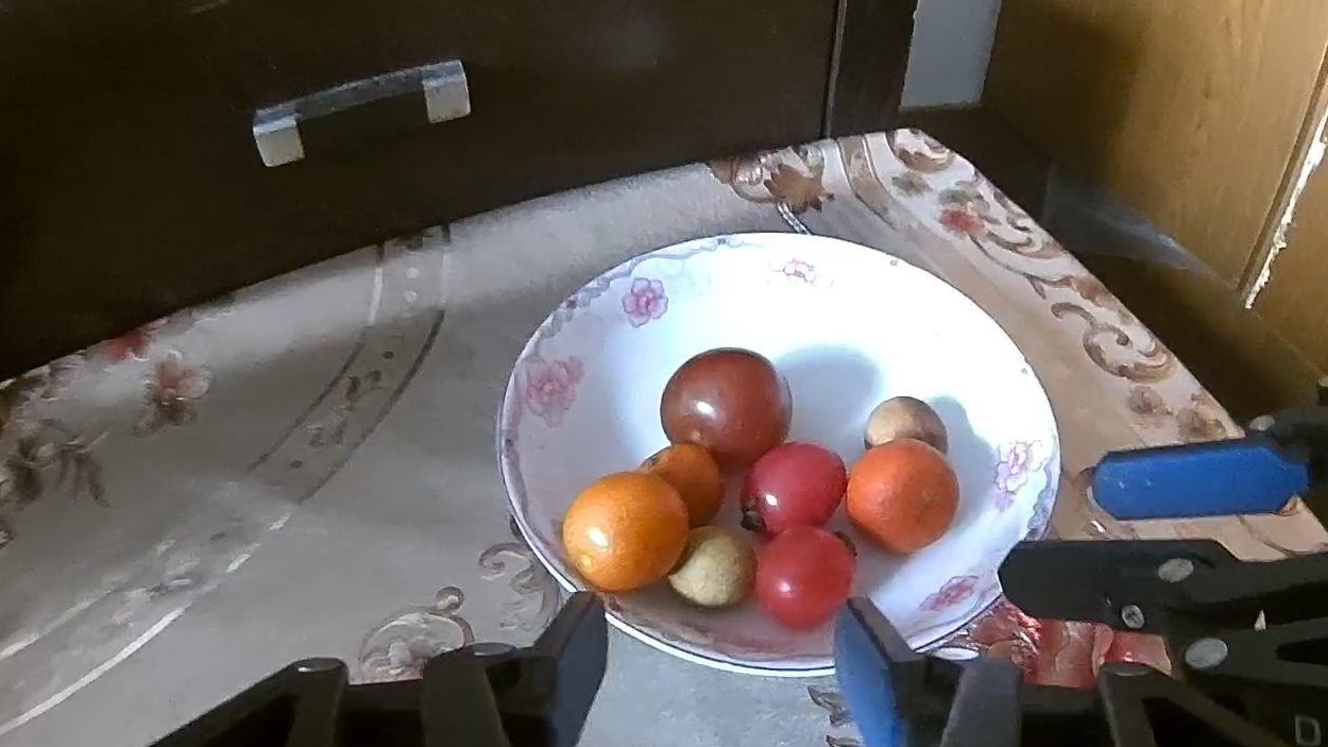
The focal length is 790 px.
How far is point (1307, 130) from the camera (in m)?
0.521
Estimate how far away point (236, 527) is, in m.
0.252
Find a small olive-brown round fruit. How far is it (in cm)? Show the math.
Location: (714, 575)
Edges: (697, 606), (734, 533)
Size in pixels = √((734 − 697)² + (606 − 533)²) = 82 px
Actual size ≈ 2.3 cm
Depth = focal length × actual size ÷ size in pixels = 790 × 2.3 ÷ 82 = 22.2 cm
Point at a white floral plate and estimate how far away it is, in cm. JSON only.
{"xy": [856, 326], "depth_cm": 30.7}
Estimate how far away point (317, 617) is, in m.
0.233
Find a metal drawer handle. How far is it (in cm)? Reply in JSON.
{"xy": [443, 81], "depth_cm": 28.4}
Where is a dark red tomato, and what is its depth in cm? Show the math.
Location: (797, 485)
Edges: (743, 488), (845, 488)
Size in pixels = 845 − 743 = 102 px
Actual size ≈ 3.1 cm
Depth = focal length × actual size ÷ size in pixels = 790 × 3.1 ÷ 102 = 24.0 cm
